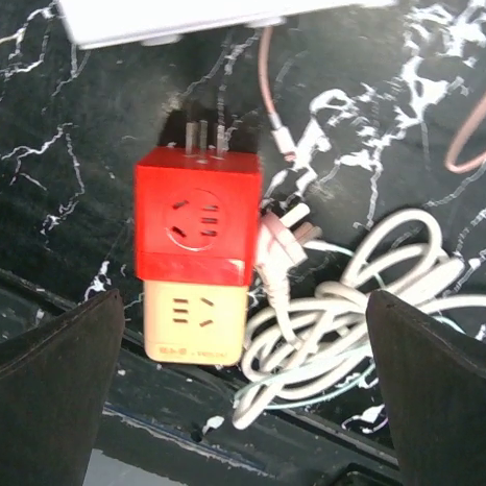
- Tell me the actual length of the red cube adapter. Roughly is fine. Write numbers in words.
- fourteen centimetres
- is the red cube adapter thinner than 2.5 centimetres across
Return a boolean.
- false
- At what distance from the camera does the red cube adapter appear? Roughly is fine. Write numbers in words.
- twenty-one centimetres
